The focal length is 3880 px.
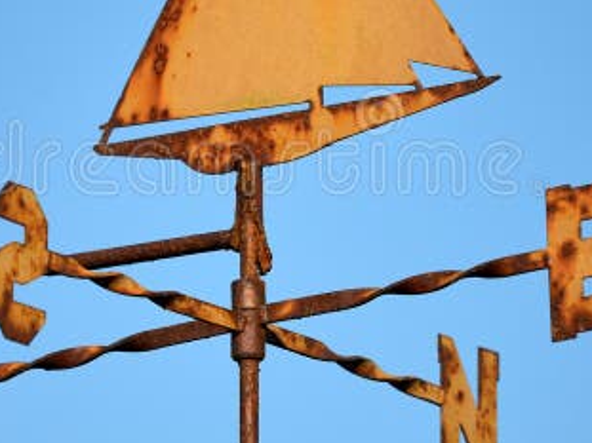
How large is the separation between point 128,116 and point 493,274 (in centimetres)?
124

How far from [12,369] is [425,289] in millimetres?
1049

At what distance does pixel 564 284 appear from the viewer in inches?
340

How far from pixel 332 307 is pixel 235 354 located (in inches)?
10.3

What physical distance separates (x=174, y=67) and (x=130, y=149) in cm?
23

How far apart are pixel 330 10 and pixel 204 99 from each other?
0.38m

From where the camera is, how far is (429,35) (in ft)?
31.3

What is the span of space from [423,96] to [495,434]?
825mm

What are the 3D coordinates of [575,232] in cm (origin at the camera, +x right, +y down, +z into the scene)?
(63, 3, 873)

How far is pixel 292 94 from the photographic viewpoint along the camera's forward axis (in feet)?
30.6

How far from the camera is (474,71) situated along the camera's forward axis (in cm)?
948

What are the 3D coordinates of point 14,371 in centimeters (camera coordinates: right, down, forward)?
(-66, 35, 904)

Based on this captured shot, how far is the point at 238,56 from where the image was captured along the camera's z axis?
31.0 ft

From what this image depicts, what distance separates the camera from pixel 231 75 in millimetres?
9447

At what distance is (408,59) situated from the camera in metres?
9.45

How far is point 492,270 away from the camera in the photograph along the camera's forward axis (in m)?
8.71

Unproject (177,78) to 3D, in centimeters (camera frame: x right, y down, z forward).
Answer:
(-29, -35, 952)

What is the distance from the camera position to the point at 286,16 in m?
9.48
